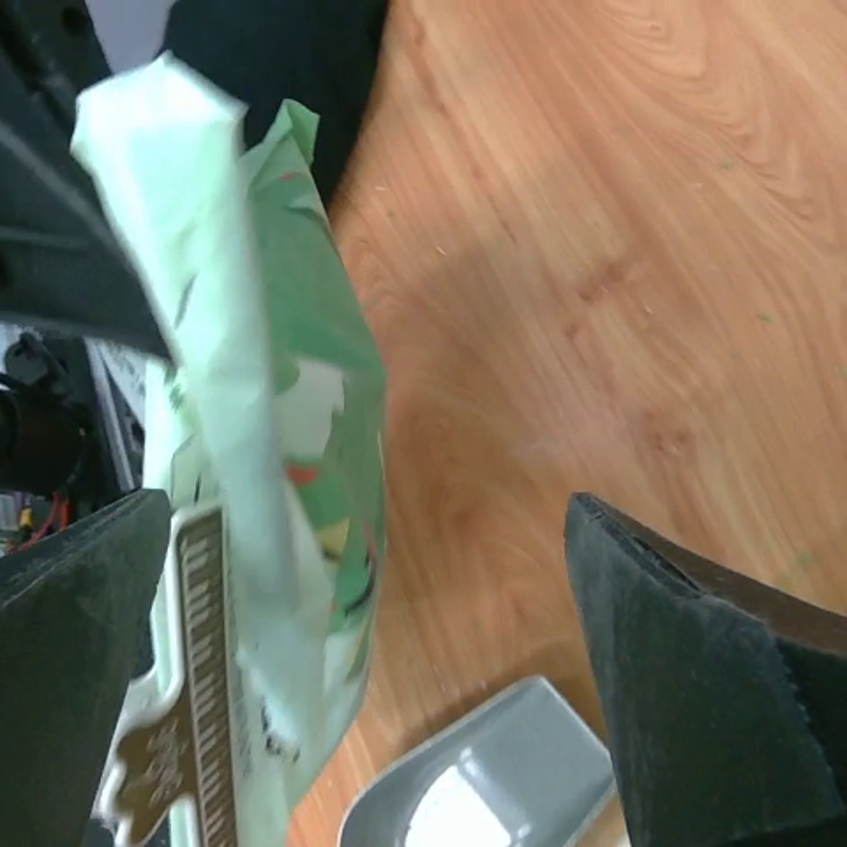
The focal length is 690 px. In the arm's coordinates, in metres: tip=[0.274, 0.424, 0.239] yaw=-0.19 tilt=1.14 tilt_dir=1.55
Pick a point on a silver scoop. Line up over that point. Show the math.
Silver scoop: pixel (517, 775)
Going straight down, the gripper lands at: (533, 555)
Error right in the picture ≈ -0.010 m
Error up in the picture ≈ -0.102 m
Picture right, in the arm's axes = (cos(yaw), sin(yaw)) = (cos(-0.19), sin(-0.19)) = (0.982, -0.189)
Picture up, in the arm's axes = (-sin(yaw), cos(yaw)) = (0.189, 0.982)
Move = error right × picture right + error up × picture up = -0.010 × (0.982, -0.189) + (-0.102) × (0.189, 0.982) = (-0.029, -0.098) m
New position = tip + move = (0.274, 0.424) + (-0.029, -0.098) = (0.245, 0.326) m
Length of the move = √((-0.029)² + (-0.098)²) = 0.102 m
Lined up before moving (within 0.02 m)? 0.102 ≥ 0.02, so no
